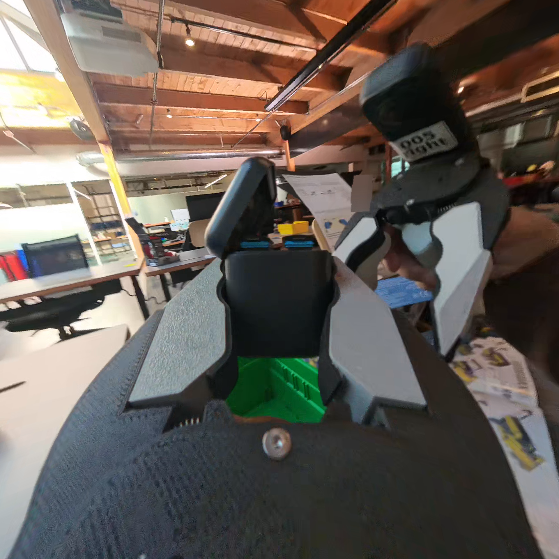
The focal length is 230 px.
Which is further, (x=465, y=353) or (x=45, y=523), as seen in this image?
(x=465, y=353)

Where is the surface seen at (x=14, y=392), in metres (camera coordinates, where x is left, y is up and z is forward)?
(0.444, -0.189, 0.393)

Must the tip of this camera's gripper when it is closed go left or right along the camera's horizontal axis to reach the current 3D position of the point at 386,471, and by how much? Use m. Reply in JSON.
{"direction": "right", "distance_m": 0.021}

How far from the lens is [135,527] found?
0.04 meters

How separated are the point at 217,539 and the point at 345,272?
0.323 ft

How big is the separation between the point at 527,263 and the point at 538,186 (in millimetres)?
6453

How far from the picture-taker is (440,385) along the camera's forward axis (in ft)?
0.21

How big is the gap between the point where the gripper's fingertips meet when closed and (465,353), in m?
0.46

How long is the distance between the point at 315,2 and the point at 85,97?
3.47m

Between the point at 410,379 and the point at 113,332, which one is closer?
the point at 410,379

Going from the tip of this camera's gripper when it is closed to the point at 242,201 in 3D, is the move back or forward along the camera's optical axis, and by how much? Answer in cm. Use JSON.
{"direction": "back", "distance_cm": 5.6}

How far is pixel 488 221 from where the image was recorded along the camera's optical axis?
0.13m

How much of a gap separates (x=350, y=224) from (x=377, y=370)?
17.5 centimetres

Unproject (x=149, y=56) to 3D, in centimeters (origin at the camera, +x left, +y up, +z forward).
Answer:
(129.1, 221.8, 233.4)

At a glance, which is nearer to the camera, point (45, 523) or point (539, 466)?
point (45, 523)

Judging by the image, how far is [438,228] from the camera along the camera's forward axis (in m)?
0.15

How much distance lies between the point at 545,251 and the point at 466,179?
109 millimetres

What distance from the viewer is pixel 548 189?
14.450ft

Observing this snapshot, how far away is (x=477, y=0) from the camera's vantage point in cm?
303.3

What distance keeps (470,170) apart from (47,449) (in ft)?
1.63

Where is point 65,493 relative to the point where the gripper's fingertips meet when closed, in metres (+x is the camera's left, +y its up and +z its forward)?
(0.042, -0.057, -0.106)

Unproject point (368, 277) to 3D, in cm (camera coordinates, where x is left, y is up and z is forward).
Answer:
(-8.1, 0.2, 21.4)

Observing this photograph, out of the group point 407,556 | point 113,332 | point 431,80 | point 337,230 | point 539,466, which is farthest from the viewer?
point 337,230

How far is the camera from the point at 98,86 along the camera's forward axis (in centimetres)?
412.1

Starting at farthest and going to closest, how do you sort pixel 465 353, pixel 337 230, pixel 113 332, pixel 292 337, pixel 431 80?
pixel 337 230 → pixel 113 332 → pixel 465 353 → pixel 431 80 → pixel 292 337

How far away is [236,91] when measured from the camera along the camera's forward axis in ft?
16.36

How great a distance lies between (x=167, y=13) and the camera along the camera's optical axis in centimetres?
294.3
